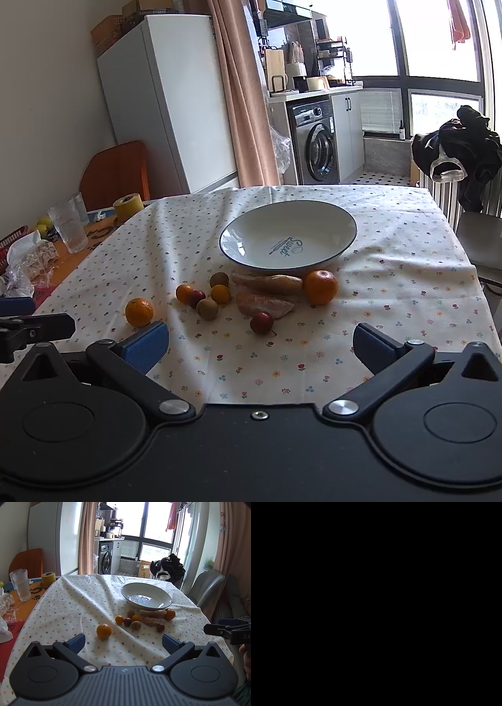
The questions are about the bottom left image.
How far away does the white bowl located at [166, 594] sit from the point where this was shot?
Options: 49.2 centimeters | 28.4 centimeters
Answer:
49.2 centimeters
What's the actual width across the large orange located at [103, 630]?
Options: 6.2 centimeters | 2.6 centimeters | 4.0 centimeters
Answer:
4.0 centimeters
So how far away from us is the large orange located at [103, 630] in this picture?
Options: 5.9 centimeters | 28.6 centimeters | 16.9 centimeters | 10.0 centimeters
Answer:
28.6 centimeters
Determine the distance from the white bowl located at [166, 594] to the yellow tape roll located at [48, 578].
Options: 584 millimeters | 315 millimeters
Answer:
584 millimeters
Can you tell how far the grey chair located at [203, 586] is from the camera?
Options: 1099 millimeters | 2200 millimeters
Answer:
1099 millimeters
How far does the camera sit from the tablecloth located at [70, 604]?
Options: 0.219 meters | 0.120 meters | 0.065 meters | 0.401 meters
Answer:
0.401 meters
